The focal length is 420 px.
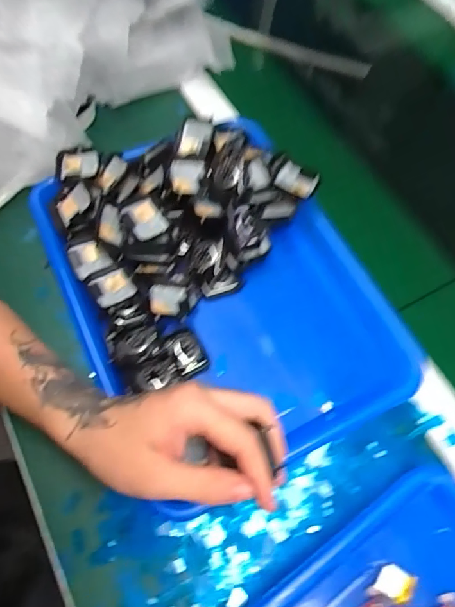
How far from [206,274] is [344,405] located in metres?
0.164

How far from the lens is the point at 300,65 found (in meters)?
0.548

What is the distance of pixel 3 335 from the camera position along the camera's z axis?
1.004ft

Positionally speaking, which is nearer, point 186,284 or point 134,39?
point 186,284

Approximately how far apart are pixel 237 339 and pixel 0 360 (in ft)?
0.642

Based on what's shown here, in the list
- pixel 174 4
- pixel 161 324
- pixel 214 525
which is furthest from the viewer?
pixel 174 4

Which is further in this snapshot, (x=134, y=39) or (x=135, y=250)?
(x=134, y=39)

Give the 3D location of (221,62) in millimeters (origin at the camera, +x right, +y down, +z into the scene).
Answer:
(-8, -292, 505)

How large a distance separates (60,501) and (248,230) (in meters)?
0.267

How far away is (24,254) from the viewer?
1.308ft

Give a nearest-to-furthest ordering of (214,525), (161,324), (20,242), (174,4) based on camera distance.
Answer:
(214,525) → (161,324) → (20,242) → (174,4)

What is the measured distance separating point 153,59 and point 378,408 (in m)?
0.430

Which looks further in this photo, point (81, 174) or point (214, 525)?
point (81, 174)

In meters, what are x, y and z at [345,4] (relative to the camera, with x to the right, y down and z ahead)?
(0.224, -0.568, 0.793)

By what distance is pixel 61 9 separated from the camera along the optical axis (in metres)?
0.375

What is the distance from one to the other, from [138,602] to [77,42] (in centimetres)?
46.0

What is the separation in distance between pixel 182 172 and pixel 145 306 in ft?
0.439

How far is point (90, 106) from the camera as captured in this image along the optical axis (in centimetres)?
45.3

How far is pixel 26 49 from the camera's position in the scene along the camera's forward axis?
360 mm

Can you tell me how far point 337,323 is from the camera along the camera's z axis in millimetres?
387

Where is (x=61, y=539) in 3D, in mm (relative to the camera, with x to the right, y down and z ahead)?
(-121, 171, 308)

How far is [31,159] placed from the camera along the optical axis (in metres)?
0.392

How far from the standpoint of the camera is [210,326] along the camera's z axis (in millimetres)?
387
